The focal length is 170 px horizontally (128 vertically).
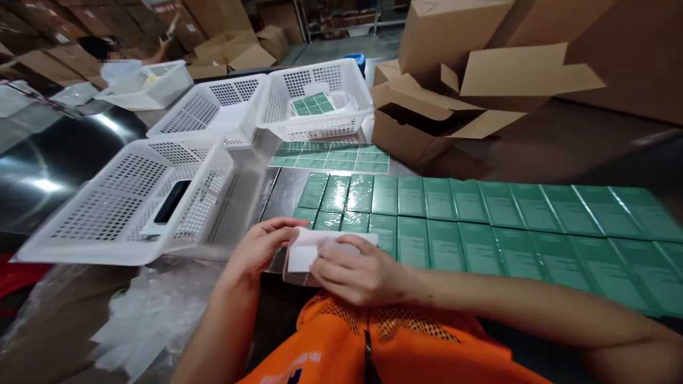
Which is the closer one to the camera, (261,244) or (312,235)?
(261,244)

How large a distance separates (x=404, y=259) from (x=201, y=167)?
0.48 metres

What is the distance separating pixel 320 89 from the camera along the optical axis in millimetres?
629

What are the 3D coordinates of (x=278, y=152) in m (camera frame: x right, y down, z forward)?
(-0.201, -0.165, 0.510)

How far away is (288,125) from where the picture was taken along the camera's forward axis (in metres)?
0.44

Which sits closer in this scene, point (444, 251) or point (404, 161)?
point (444, 251)

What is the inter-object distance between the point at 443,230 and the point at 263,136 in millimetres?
649

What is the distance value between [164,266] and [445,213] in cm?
103.5

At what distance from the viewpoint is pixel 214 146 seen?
380 millimetres

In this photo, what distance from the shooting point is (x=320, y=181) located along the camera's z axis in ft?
1.30

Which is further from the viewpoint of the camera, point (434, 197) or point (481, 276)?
point (434, 197)

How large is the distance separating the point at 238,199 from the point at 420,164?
520 millimetres

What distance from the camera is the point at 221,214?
0.43m

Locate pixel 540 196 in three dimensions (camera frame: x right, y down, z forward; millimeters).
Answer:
(372, 11, 358)

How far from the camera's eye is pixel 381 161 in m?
0.46

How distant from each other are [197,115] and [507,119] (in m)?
0.91

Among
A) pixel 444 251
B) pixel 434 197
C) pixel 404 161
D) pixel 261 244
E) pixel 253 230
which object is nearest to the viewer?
pixel 261 244

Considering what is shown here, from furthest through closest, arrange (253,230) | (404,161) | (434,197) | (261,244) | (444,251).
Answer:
1. (404,161)
2. (434,197)
3. (444,251)
4. (253,230)
5. (261,244)

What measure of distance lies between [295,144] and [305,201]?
275 millimetres

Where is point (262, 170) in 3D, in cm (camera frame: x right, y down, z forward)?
(-28.5, -10.5, 57.9)

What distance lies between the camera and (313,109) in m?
0.60

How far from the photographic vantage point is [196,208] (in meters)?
0.35

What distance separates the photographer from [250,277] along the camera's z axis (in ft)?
0.72
